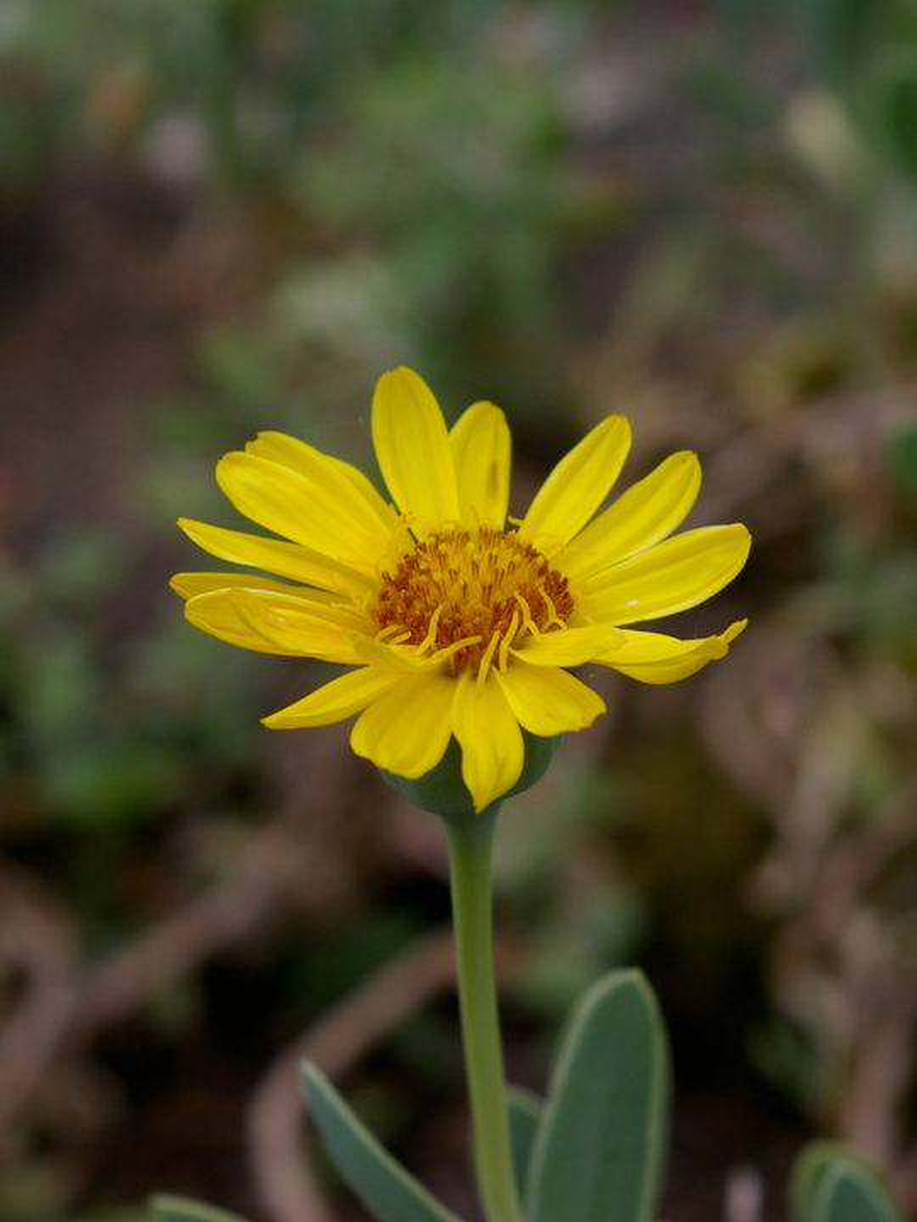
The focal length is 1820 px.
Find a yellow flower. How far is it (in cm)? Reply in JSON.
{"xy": [457, 582], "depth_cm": 15.6}
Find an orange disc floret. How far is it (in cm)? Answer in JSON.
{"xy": [471, 594], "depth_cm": 15.7}
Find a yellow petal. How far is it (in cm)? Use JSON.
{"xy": [277, 557], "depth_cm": 15.7}
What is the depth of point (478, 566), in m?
0.158
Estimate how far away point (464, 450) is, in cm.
16.8
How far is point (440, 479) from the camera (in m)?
0.165
